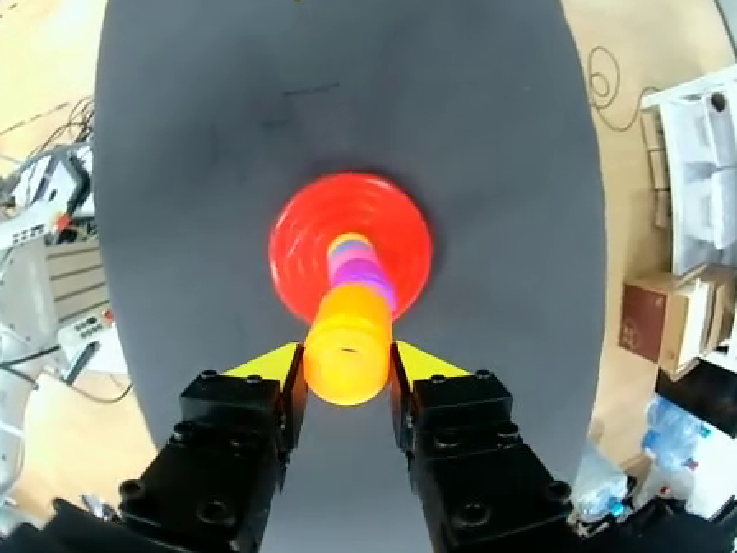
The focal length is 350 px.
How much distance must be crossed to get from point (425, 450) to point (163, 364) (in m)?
0.433

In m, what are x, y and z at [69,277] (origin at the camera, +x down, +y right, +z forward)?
(0.029, -0.547, 0.468)

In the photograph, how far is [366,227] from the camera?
0.351 m

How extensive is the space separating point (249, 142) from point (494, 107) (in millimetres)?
284

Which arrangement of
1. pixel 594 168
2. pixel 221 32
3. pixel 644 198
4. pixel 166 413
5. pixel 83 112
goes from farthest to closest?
1. pixel 644 198
2. pixel 83 112
3. pixel 166 413
4. pixel 594 168
5. pixel 221 32

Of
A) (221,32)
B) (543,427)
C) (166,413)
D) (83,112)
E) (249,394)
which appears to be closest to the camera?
(249,394)

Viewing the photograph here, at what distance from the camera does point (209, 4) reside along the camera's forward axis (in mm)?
299

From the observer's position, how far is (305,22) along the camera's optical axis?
0.316 meters

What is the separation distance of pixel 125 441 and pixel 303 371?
70.39 inches

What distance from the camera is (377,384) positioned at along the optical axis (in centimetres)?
11.1

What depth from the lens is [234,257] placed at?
0.370m

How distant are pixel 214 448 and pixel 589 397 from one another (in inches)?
22.09

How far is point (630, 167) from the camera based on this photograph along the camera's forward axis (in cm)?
110.5

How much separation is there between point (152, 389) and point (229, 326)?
0.171 m

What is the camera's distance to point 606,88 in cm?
102.4

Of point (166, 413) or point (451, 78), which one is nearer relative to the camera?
point (451, 78)

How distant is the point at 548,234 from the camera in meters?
0.388

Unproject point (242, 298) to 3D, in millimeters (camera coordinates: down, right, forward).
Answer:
(28, -143, 381)

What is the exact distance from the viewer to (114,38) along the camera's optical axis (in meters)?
0.295

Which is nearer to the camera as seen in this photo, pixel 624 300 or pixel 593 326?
pixel 593 326

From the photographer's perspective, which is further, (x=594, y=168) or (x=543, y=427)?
(x=543, y=427)

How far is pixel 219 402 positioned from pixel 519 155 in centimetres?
39.7

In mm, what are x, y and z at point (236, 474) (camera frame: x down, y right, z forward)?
(44, -27, 62)
